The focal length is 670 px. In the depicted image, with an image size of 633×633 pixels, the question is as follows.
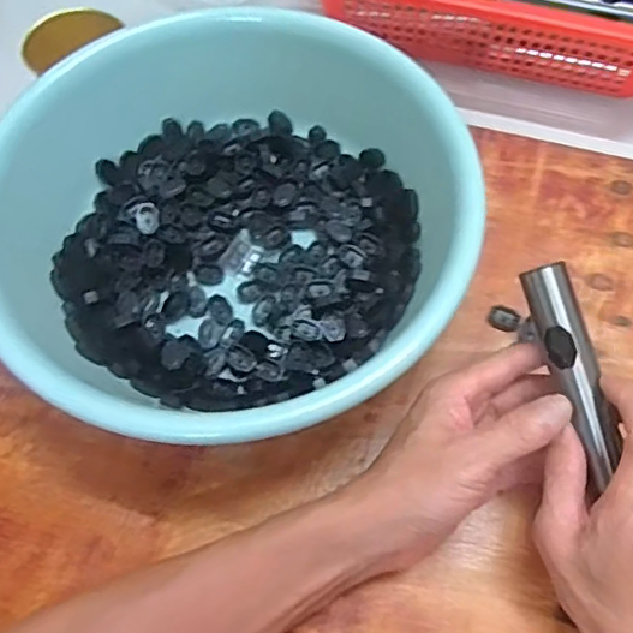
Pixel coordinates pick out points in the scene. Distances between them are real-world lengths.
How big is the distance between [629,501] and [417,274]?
0.187 metres

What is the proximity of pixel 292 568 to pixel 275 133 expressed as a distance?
12.53 inches

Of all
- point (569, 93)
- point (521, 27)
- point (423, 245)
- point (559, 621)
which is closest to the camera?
point (559, 621)

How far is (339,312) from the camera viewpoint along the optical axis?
451mm

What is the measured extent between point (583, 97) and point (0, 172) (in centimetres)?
46.0

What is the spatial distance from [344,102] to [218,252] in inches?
5.73

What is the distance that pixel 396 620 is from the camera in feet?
1.268

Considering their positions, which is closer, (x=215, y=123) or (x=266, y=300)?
(x=266, y=300)

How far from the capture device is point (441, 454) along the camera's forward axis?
348 mm

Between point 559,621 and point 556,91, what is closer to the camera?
point 559,621

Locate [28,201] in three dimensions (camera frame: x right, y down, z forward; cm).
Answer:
(-18.7, -7.6, 44.0)

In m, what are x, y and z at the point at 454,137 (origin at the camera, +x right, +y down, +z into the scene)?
(0.088, -0.114, 0.414)

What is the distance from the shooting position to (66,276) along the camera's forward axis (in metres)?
0.450

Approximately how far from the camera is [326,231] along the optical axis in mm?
480

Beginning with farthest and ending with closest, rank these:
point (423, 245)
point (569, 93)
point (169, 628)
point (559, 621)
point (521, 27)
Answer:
point (569, 93)
point (521, 27)
point (423, 245)
point (559, 621)
point (169, 628)

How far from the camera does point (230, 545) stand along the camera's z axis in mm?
354

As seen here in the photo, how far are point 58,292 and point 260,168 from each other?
0.170 metres

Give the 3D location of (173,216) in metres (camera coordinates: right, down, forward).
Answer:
(-0.103, -0.073, 0.485)

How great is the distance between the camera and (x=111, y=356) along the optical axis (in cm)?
43.4

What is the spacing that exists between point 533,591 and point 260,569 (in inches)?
6.39

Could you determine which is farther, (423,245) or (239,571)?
(423,245)

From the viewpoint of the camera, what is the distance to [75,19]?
485 millimetres

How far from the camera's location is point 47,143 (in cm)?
44.9
